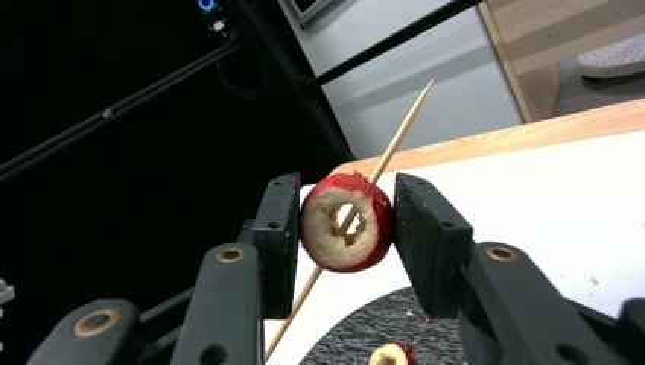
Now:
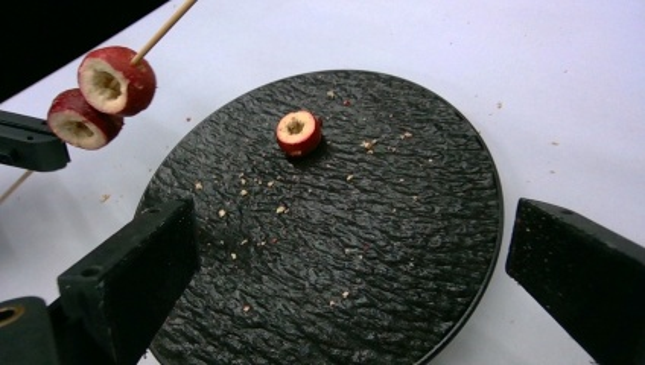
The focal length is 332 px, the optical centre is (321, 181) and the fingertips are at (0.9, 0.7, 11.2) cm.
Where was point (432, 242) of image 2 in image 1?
out of view
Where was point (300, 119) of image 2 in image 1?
[389, 354]
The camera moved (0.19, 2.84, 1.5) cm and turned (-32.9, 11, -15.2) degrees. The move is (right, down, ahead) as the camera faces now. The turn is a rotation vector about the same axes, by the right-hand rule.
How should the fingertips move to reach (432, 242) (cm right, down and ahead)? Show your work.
Match in image 1: out of view, so can't triangulate
Estimated depth ~ 15.8 cm
Right of the camera = (x - centre x) * depth / focal length = (432 - 321) * 15.8 / 332 = 5.3 cm
Down from the camera = (y - centre y) * depth / focal length = (242 - 181) * 15.8 / 332 = 2.9 cm
Offset = (right, down, depth) - fingertips = (5.3, 2.9, 15.8) - (0.9, 0.7, 11.2) = (4.4, 2.2, 4.6) cm
Between the fingers? no
